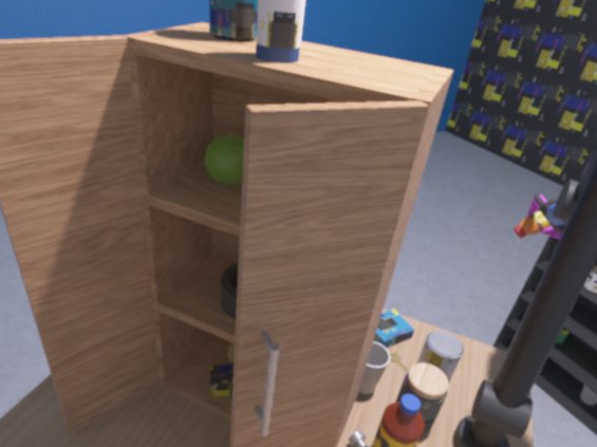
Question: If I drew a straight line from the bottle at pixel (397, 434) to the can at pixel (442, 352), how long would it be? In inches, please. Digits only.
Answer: 8.7

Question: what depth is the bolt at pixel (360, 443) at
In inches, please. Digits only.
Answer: 30.5

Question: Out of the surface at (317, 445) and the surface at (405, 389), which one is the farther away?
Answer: surface at (405, 389)

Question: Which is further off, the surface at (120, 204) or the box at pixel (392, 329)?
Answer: box at pixel (392, 329)

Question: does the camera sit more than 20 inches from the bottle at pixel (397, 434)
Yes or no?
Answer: yes

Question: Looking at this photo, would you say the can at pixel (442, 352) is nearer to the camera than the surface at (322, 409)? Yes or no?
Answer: no

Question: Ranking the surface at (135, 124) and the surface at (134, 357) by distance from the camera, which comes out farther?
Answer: surface at (134, 357)

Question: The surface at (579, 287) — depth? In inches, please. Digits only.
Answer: 25.8

